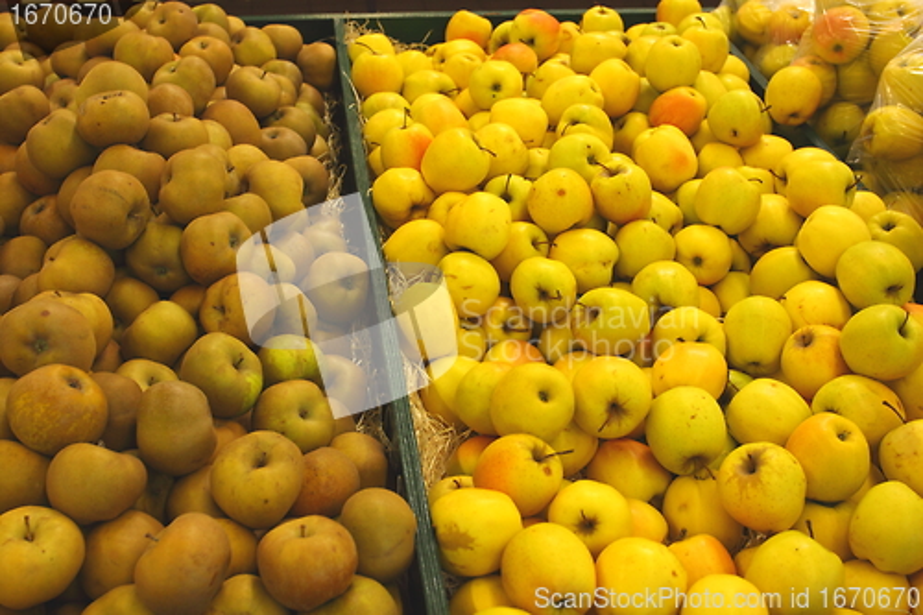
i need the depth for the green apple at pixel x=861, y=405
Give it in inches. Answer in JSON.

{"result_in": 33.0}

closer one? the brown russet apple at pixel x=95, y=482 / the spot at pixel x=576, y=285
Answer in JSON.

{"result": "brown russet apple at pixel x=95, y=482"}

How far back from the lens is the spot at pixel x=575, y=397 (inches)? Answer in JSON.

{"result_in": 33.4}

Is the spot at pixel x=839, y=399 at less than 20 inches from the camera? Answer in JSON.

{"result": false}

